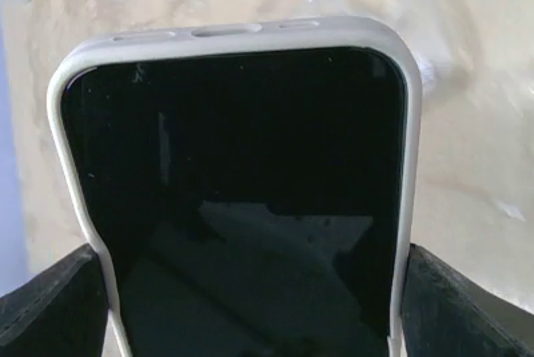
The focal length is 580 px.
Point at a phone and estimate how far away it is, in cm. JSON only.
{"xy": [236, 129], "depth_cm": 11.5}
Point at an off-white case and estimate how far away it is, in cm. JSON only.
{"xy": [339, 30], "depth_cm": 10.7}
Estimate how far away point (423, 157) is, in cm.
24.8
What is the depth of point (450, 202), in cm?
24.0
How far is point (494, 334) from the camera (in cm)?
8.5
